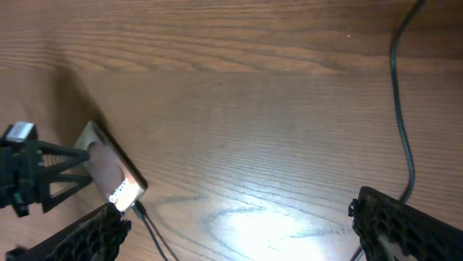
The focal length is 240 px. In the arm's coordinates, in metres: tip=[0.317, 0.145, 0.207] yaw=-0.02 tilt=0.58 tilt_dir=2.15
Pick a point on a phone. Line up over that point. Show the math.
Phone: at (116, 177)
Where the gripper would land: (289, 164)
Gap right in the picture ≈ -0.277 m
Gap up in the picture ≈ -0.034 m
Picture right, in the arm's axes = (cos(yaw), sin(yaw)) = (cos(-0.02), sin(-0.02)) = (1.000, -0.020)
Picture up, in the arm's axes = (-sin(yaw), cos(yaw)) = (0.020, 1.000)
Move = gap right × picture right + gap up × picture up = -0.277 × (1.000, -0.020) + (-0.034) × (0.020, 1.000) = (-0.278, -0.028) m
New position = tip + move = (0.317, 0.145) + (-0.278, -0.028) = (0.039, 0.117) m
Length of the move = √((-0.278)² + (-0.028)²) = 0.279 m
Lined up before moving (within 0.02 m)? 0.279 ≥ 0.02, so no
